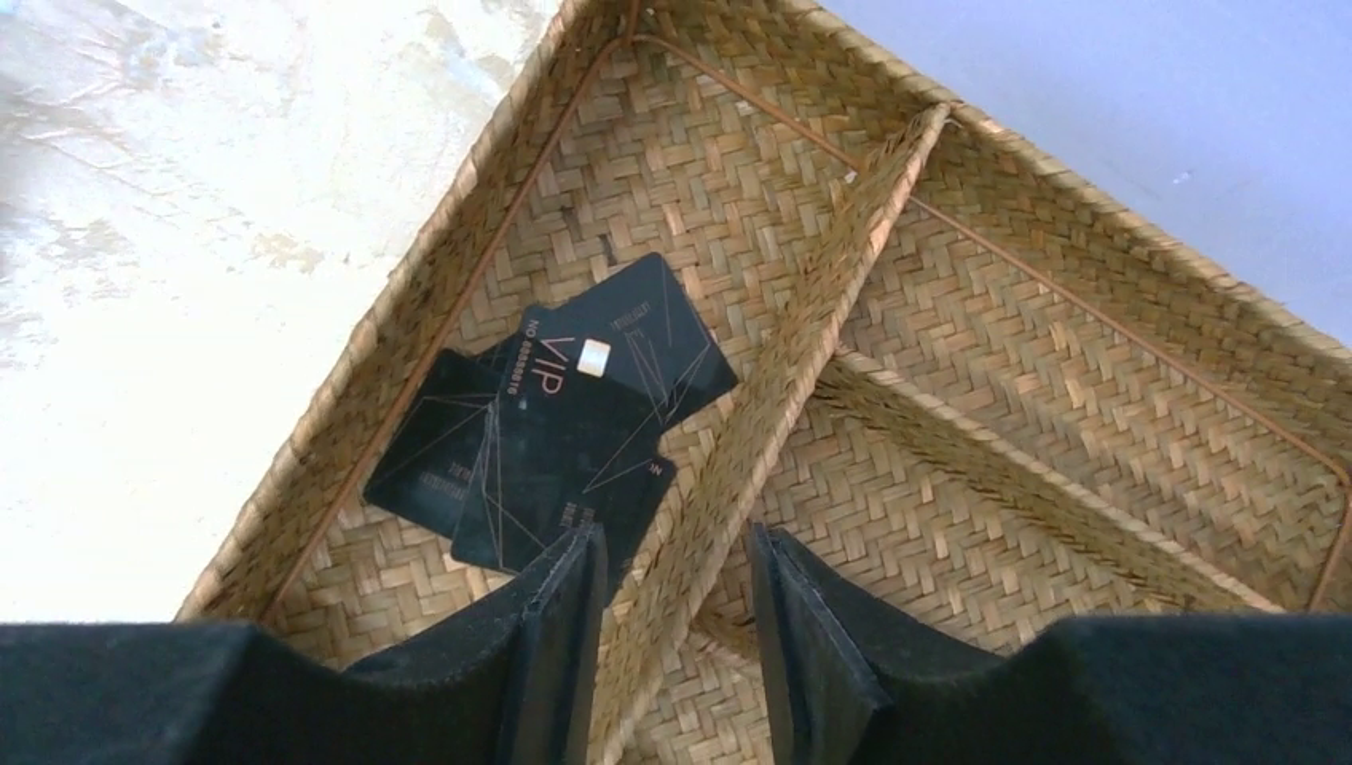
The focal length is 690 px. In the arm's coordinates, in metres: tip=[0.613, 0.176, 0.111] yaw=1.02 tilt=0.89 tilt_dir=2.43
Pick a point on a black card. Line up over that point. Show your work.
Black card: at (424, 469)
Spot straight below the gripper: (629, 534)
Offset right in the picture ≈ -0.065 m
Offset up in the picture ≈ 0.021 m
Picture right, in the arm's axes = (cos(yaw), sin(yaw)) = (cos(1.02), sin(1.02)) = (0.523, 0.852)
Picture up, in the arm's axes = (-sin(yaw), cos(yaw)) = (-0.852, 0.523)
Move = offset right × picture right + offset up × picture up = -0.065 × (0.523, 0.852) + 0.021 × (-0.852, 0.523) = (-0.052, -0.044) m
New position = tip + move = (0.613, 0.176) + (-0.052, -0.044) = (0.561, 0.132) m
Distance to move = √((-0.052)² + (-0.044)²) = 0.068 m
Lined up before moving (within 0.02 m)? 0.068 ≥ 0.02, so no
